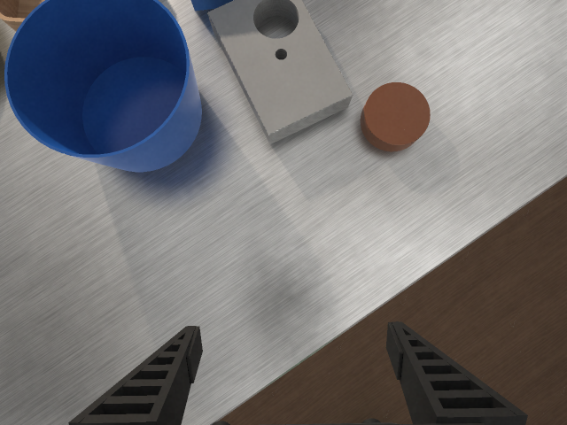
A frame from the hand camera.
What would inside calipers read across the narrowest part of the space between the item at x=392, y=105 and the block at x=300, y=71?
approximately 14 millimetres
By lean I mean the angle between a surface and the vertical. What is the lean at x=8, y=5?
approximately 0 degrees
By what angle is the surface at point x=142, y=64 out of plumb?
approximately 90 degrees
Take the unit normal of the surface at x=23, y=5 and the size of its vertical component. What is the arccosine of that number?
approximately 1 degree
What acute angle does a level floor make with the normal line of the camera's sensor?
approximately 83 degrees
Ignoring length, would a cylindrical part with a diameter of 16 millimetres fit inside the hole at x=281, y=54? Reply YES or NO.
NO
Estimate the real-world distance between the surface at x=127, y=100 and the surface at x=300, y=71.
approximately 176 millimetres
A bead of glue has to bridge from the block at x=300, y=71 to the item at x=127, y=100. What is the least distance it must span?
approximately 37 millimetres
